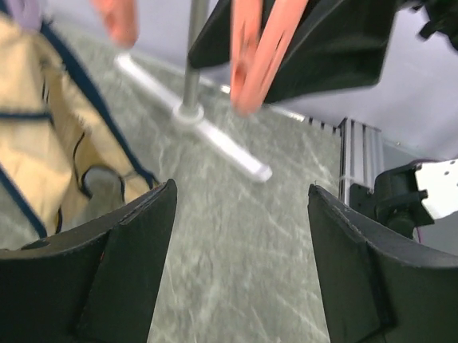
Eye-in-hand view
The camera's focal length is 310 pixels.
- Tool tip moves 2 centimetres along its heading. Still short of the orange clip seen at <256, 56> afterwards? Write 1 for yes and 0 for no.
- 1
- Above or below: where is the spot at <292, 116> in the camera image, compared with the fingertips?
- above
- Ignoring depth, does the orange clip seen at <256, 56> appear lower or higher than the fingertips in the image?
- higher
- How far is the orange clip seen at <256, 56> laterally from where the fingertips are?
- right by 0.6 centimetres
